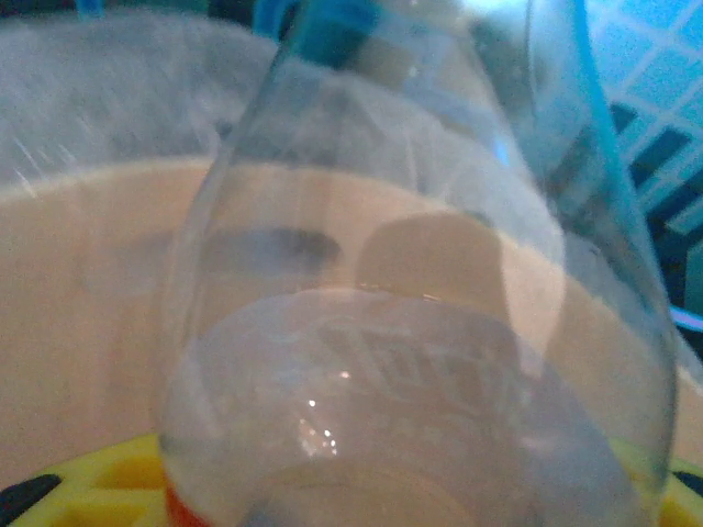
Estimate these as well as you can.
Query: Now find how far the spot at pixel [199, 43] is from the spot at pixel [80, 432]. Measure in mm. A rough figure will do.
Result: roughly 160 mm
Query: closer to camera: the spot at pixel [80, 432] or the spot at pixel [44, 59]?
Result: the spot at pixel [44, 59]
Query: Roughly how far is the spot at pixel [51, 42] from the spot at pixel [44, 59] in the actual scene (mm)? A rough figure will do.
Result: roughly 4 mm
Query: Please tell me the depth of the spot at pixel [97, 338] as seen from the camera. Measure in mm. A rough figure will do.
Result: roughly 150 mm
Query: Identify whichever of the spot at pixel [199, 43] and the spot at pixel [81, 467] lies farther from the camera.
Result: the spot at pixel [199, 43]
